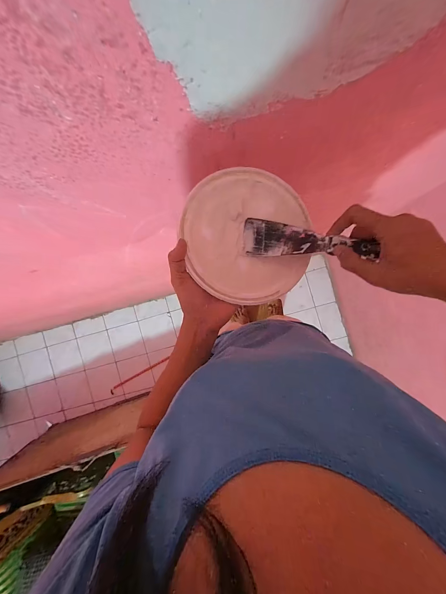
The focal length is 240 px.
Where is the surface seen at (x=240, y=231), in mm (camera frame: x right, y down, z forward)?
(23, -87, 323)

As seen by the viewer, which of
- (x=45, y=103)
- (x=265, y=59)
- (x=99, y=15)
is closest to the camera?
(x=99, y=15)

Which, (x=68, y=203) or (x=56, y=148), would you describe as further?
(x=68, y=203)

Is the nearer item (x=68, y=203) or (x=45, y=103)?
(x=45, y=103)

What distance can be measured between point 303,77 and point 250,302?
0.26m

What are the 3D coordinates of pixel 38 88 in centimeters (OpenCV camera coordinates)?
(-15.3, -17.4, 20.2)

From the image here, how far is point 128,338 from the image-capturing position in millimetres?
2526

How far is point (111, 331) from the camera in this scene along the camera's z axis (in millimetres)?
2457

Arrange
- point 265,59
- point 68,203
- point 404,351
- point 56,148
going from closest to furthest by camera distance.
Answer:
1. point 265,59
2. point 56,148
3. point 68,203
4. point 404,351

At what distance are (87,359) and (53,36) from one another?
2.75m

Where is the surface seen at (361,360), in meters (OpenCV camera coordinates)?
(1.077, 0.492, 1.913)

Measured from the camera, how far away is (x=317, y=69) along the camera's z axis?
0.858ft

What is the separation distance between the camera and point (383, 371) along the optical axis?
66.74 inches

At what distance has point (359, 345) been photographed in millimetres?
1944

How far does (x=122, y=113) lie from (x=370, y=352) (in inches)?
80.39

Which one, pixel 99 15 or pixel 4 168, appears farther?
pixel 4 168

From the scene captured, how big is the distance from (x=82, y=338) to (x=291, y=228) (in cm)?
267.6

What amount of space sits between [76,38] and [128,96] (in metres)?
0.06

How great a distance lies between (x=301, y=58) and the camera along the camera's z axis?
0.25 metres

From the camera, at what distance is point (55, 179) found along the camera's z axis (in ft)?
1.03

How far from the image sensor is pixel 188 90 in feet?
0.79

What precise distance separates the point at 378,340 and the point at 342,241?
1722 millimetres

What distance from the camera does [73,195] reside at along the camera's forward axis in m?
0.38
